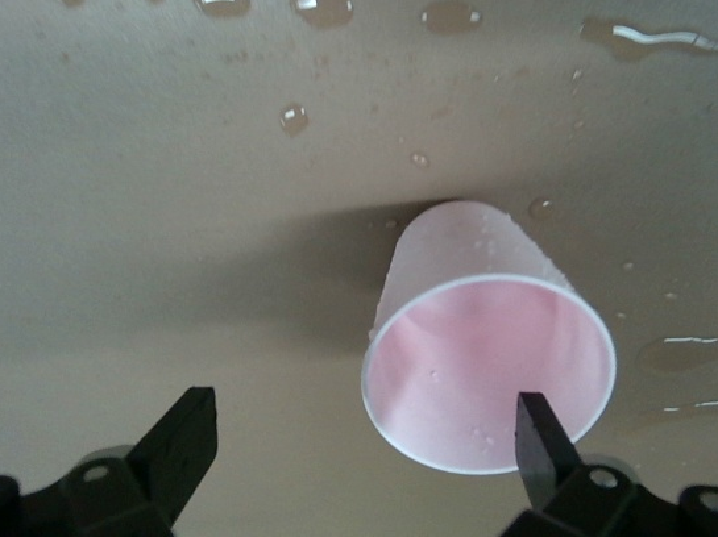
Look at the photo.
<question>Looking down from my wrist, is the pink cup at pixel x=488, y=353 off to my left? (yes/no)</question>
<answer>no</answer>
<question>Give the along-axis distance from the fingertip plane to the pink cup at pixel x=488, y=353. Use a full sentence.</question>
<answer>In the gripper's forward direction, the gap from the tips to the pink cup at pixel x=488, y=353 measures 47 millimetres.</answer>
